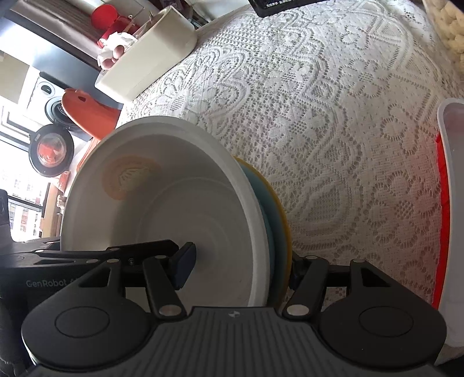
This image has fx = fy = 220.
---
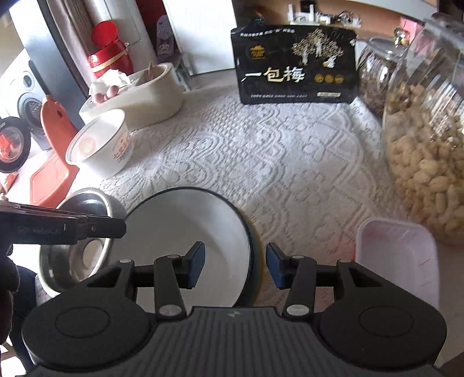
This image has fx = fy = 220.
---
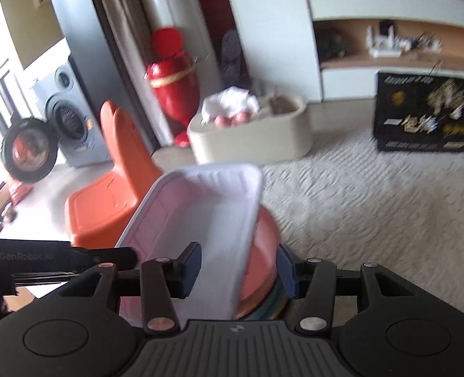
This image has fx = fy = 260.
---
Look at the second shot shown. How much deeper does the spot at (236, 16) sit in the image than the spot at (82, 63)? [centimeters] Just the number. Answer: 16
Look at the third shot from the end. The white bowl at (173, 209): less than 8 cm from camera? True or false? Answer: false
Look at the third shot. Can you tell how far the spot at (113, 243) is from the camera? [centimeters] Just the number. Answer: 70
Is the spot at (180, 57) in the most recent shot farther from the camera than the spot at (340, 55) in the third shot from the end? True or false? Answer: true
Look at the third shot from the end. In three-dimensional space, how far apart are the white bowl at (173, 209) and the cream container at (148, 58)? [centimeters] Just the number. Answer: 36
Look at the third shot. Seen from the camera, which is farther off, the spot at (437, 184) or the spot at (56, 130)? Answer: spot at (56, 130)
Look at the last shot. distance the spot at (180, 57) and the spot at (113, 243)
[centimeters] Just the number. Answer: 103
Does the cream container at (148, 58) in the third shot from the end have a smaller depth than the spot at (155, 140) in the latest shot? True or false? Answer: true
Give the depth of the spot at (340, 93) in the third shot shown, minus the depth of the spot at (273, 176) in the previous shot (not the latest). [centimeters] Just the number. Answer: 124
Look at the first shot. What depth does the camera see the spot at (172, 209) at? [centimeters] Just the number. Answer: 15
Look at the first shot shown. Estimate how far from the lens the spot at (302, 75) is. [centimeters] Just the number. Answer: 21
